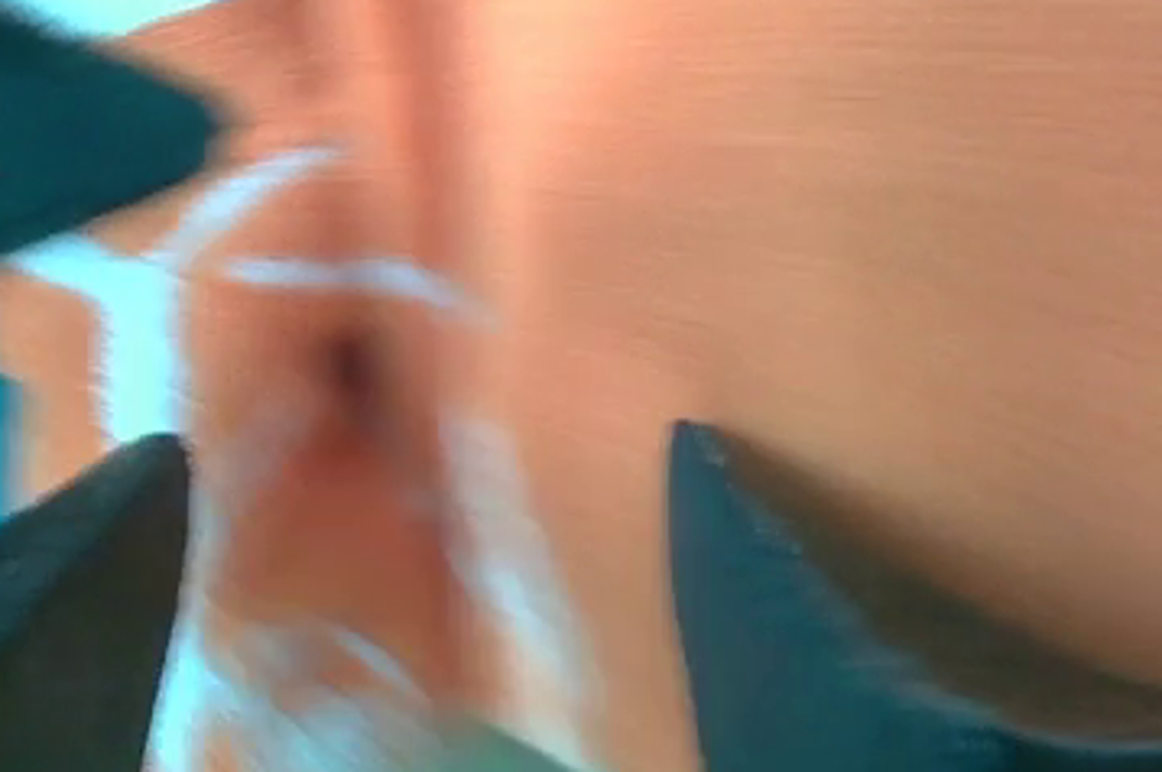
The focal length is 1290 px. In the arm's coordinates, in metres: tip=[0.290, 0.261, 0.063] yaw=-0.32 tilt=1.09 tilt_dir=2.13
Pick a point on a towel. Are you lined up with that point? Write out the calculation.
Towel: at (871, 4)
Where the gripper would land if it went straight down: (574, 417)
Error right in the picture ≈ 0.041 m
Error up in the picture ≈ 0.052 m
Picture right, in the arm's axes = (cos(yaw), sin(yaw)) = (cos(-0.32), sin(-0.32)) = (0.949, -0.315)
Picture up, in the arm's axes = (-sin(yaw), cos(yaw)) = (0.315, 0.949)
Move = error right × picture right + error up × picture up = 0.041 × (0.949, -0.315) + 0.052 × (0.315, 0.949) = (0.055, 0.036) m
Target = tip + move = (0.290, 0.261) + (0.055, 0.036) = (0.345, 0.297) m
Length of the move = √(0.055² + 0.036²) = 0.066 m
Lined up (within 0.02 m)? 0.066 ≥ 0.02, so no
